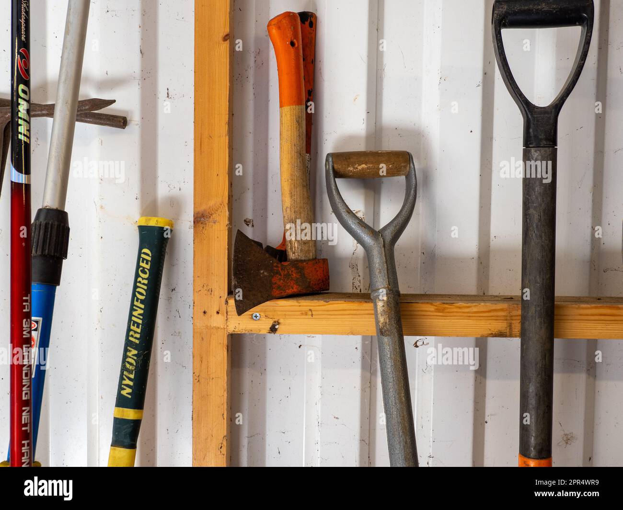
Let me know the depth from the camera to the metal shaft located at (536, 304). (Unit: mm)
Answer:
Around 655 mm.
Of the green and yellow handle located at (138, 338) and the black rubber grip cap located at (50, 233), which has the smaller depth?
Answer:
Pretty sure it's the black rubber grip cap.
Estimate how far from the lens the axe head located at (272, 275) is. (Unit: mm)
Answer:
Depth: 696 mm.
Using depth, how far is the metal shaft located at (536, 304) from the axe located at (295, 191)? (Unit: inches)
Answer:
They're about 13.1 in apart.
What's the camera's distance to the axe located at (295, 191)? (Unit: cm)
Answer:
Roughly 71.1 cm.
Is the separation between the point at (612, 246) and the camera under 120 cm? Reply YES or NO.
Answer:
YES
